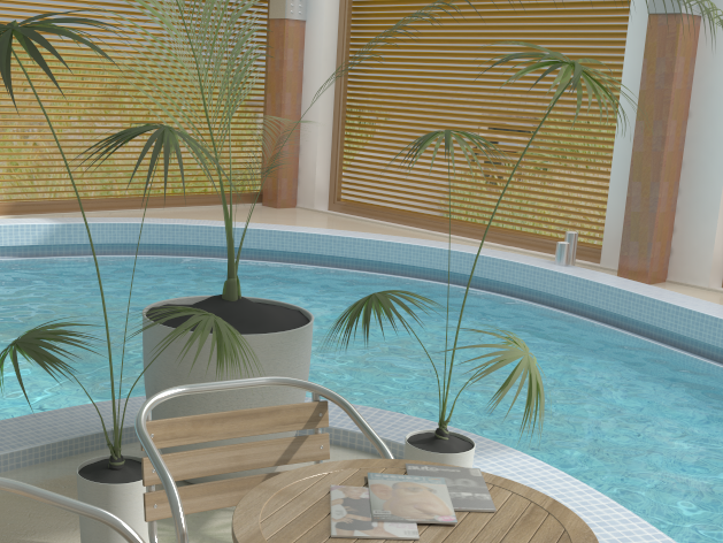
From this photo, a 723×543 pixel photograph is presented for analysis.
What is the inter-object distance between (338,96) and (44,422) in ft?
27.4

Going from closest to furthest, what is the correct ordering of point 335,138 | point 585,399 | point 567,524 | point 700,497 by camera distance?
point 567,524, point 700,497, point 585,399, point 335,138

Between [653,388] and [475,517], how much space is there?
4.82 m

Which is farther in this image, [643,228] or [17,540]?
[643,228]

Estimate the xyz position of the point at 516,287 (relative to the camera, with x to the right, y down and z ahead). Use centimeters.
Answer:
(137, 14, 913)

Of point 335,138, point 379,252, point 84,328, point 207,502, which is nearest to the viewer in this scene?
point 207,502

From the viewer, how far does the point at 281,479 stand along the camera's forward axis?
7.00ft

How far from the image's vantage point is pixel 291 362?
12.3 ft

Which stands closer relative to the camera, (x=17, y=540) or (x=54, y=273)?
(x=17, y=540)

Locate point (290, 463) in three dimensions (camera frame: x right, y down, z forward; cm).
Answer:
(-20, 53, 277)

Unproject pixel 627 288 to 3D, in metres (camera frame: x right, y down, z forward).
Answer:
(2.06, 0.13, 8.05)

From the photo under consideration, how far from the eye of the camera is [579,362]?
705 cm

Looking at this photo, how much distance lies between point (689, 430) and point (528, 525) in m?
4.06

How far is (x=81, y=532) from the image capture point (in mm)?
3115

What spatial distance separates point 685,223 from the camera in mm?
8727

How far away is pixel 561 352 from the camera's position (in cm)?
729

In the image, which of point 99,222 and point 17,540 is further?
point 99,222

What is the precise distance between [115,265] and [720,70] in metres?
5.51

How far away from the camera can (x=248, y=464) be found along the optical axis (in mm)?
2713

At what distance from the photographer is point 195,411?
12.0 feet

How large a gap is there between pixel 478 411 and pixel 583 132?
484 centimetres

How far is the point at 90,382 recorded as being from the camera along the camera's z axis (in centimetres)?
589

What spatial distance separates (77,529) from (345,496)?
1.71m
